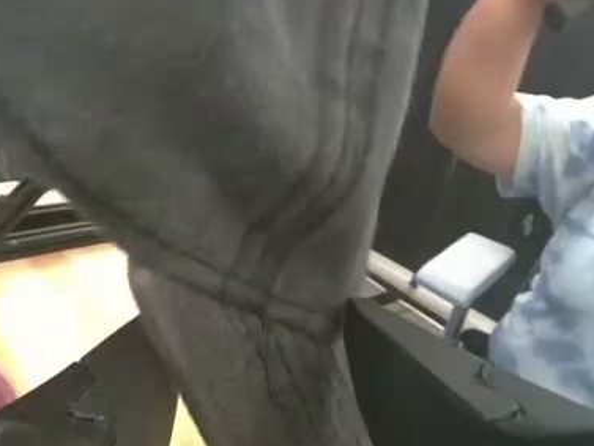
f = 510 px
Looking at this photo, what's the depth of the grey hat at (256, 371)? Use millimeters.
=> It's 100 mm away.
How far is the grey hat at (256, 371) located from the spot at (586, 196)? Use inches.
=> That's roughly 27.7 in.
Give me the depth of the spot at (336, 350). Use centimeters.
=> That's 11.0 cm.
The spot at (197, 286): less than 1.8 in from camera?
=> nope
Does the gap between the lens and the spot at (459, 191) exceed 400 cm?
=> nope
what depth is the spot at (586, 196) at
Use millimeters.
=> 698 mm from the camera.
